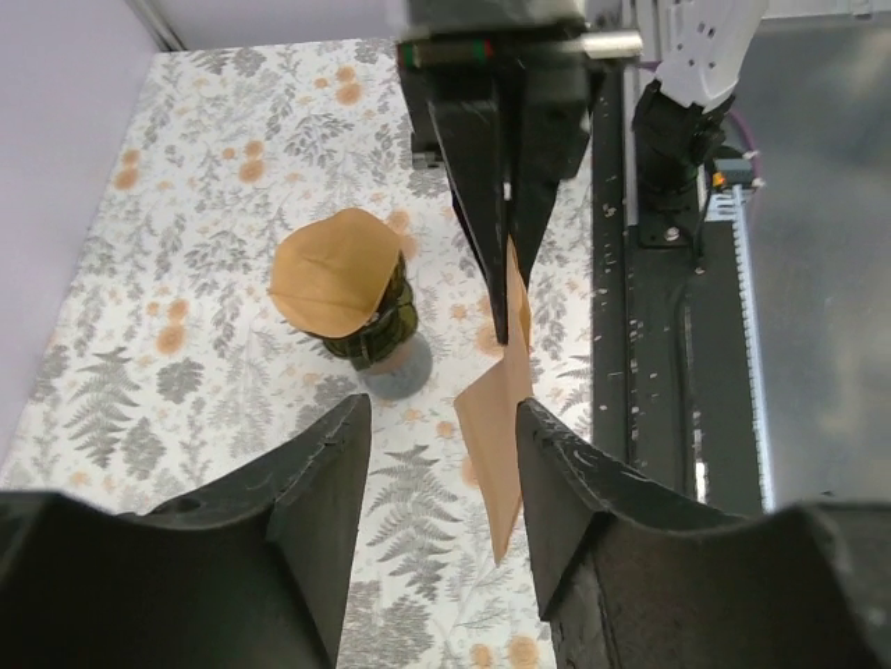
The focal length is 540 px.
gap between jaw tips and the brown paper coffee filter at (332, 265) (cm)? The fingertips are 34.7 centimetres from the brown paper coffee filter at (332, 265).
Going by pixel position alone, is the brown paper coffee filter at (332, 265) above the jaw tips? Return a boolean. True.
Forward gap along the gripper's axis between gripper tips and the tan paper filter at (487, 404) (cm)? The tan paper filter at (487, 404) is 6.6 centimetres ahead.
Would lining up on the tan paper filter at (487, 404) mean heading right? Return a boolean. True
